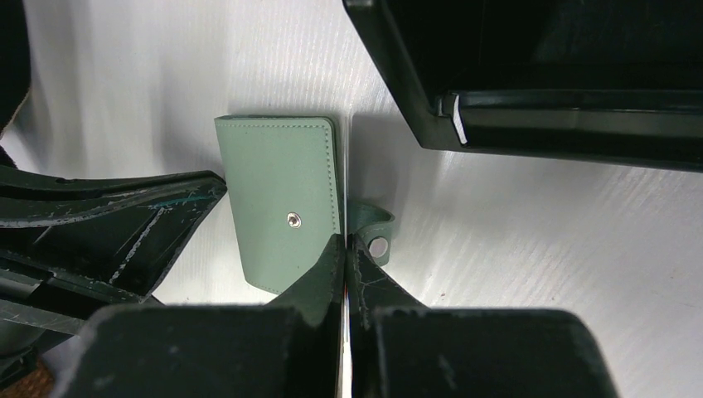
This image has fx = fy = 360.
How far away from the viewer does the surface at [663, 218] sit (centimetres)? 11.7 cm
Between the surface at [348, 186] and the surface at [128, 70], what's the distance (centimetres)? 18.1 cm
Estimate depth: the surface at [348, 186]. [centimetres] 17.8 cm
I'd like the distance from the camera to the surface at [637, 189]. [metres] 0.119 m
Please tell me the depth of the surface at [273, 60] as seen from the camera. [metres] 0.177 m
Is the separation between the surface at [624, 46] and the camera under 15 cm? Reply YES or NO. YES
